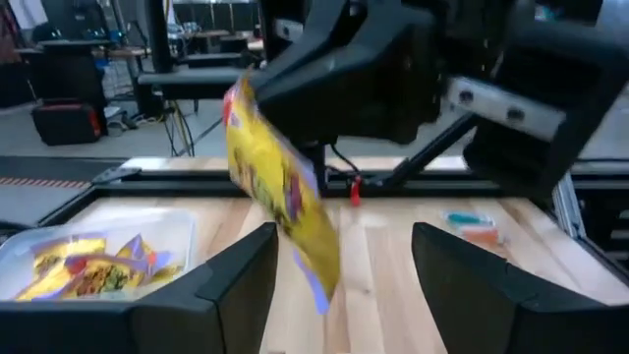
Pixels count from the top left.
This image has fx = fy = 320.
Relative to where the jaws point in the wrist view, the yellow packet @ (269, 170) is 2.7 centimetres up.
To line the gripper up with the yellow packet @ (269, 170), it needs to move 2.4 centimetres left.
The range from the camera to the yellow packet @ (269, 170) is 9.0 centimetres.
